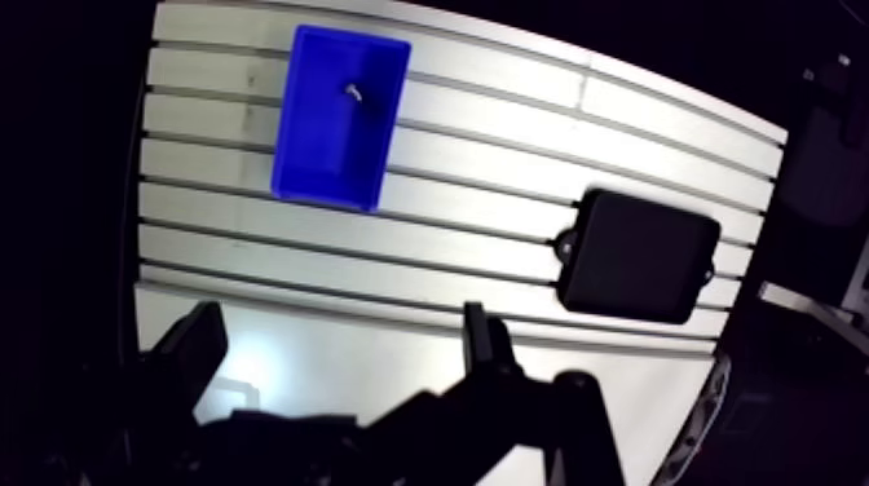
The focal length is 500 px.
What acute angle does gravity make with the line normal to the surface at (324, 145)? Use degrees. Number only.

3

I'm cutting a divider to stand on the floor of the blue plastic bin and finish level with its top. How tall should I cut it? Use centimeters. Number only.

7.1

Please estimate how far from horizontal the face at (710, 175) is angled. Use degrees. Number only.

0

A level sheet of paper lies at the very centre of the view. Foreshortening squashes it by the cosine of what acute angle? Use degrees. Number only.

19

